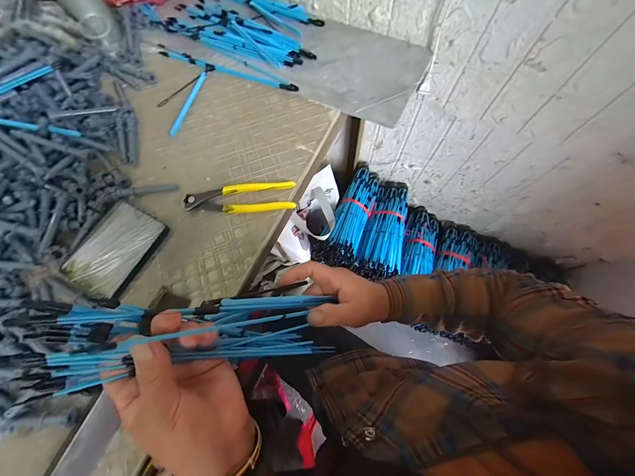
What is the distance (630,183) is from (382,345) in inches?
32.64

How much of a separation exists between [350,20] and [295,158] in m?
0.314

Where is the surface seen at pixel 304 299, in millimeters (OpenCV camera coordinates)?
(-14, 67, 296)

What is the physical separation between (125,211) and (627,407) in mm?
552

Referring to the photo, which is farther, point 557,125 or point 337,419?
point 557,125

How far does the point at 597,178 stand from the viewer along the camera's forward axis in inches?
21.81

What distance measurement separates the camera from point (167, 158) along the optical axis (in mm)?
439

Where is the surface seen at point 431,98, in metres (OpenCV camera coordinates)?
(0.241, -0.296, 0.571)

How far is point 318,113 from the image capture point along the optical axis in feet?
1.516

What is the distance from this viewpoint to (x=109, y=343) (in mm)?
206

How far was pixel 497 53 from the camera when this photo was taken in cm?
45.2

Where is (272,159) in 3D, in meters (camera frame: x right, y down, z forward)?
(-0.072, -0.127, 0.434)

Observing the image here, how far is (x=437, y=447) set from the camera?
199 millimetres

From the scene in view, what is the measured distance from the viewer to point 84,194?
0.401 meters

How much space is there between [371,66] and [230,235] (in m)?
0.387

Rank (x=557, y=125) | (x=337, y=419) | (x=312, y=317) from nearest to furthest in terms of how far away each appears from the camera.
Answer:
(x=312, y=317) < (x=337, y=419) < (x=557, y=125)

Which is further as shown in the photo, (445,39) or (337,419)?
(445,39)

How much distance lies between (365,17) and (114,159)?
0.511 m

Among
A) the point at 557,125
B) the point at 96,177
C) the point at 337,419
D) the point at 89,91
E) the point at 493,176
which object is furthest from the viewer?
the point at 493,176

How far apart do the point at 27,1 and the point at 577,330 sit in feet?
2.821

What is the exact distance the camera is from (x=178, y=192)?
41.7 centimetres

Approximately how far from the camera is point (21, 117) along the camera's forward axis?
0.416 meters
